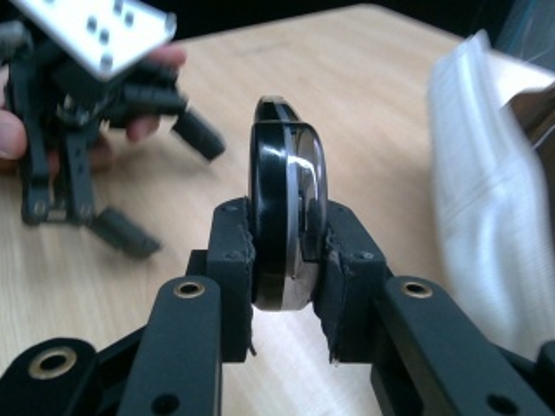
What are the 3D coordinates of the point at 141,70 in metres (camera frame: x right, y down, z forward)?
(-0.090, -0.092, 0.243)

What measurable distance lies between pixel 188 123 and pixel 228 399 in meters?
0.183

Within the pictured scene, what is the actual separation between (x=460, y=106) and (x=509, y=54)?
1468 millimetres

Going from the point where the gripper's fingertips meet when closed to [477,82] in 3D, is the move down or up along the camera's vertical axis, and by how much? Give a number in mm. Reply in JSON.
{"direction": "up", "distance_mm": 76}

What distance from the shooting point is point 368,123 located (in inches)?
13.76

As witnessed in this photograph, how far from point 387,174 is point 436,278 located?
9.7cm

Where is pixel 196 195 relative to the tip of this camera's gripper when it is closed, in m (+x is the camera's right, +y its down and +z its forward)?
(-0.059, -0.016, 0.159)

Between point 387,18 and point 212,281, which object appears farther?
point 387,18

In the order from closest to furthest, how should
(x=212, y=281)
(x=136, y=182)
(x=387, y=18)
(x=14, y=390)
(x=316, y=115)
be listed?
(x=14, y=390) → (x=212, y=281) → (x=136, y=182) → (x=316, y=115) → (x=387, y=18)

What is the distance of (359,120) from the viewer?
35.4 cm

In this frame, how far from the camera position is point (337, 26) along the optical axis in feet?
1.737

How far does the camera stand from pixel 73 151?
0.657 ft

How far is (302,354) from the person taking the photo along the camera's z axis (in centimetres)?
19.1

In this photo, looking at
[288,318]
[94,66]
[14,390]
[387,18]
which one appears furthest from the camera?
[387,18]

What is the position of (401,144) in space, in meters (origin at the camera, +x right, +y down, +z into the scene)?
(0.104, -0.054, 0.327)

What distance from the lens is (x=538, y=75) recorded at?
43.7cm

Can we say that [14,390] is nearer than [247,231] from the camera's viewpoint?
Yes

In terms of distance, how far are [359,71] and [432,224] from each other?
0.234 m

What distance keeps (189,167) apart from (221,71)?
0.175m

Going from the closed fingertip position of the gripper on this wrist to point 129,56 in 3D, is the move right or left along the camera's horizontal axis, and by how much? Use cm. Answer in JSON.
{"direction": "left", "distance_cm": 7.4}

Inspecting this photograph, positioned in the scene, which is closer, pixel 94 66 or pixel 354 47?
pixel 94 66

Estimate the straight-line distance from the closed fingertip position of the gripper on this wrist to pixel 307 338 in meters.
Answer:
0.105

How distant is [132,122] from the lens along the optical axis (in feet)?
0.808

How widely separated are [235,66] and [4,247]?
0.301 meters

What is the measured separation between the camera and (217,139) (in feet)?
0.900

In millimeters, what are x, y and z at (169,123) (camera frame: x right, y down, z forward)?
(-99, -77, 338)

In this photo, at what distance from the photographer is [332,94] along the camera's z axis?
0.387 metres
